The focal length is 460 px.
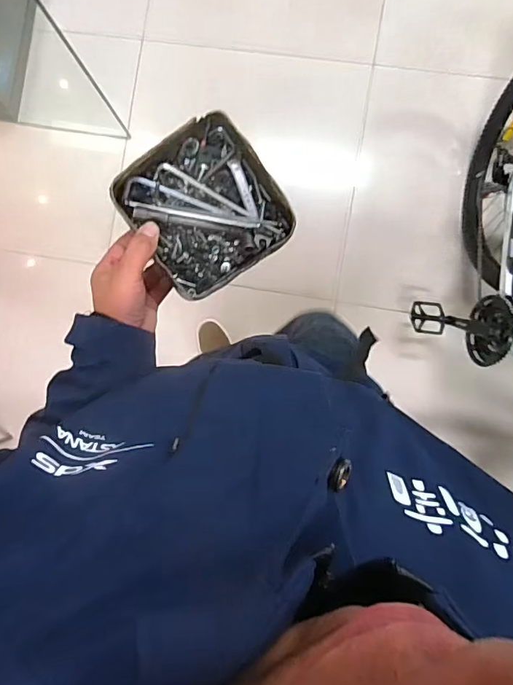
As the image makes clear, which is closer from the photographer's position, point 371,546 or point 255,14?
point 371,546

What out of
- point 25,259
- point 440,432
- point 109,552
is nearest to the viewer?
point 109,552

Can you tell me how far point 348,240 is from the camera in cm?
148.2

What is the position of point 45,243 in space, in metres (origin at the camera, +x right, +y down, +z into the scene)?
(-0.751, -0.354, 1.573)

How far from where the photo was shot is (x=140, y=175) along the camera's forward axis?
49.7 cm

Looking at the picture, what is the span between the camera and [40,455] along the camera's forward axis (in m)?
0.282

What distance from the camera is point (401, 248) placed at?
1.519 meters

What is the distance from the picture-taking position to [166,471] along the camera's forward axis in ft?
0.890

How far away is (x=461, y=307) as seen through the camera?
1496 millimetres

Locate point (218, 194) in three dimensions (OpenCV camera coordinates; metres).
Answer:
(-0.044, -0.169, 0.516)

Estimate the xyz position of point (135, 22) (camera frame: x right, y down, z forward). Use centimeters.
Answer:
(-39.0, -103.3, 141.5)

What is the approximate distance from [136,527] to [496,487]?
257mm

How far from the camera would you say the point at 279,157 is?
1.519 m

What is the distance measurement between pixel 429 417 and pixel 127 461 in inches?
50.91

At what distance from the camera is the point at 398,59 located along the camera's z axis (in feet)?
4.746

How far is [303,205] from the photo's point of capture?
148.1 centimetres

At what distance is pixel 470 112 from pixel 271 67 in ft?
2.066

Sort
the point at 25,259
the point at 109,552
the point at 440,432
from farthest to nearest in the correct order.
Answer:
the point at 25,259
the point at 440,432
the point at 109,552

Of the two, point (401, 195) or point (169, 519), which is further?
point (401, 195)

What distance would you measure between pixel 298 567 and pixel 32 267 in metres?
1.705

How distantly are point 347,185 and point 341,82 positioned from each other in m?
0.328

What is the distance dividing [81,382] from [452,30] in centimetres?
162.4

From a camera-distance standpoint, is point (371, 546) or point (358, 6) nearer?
point (371, 546)
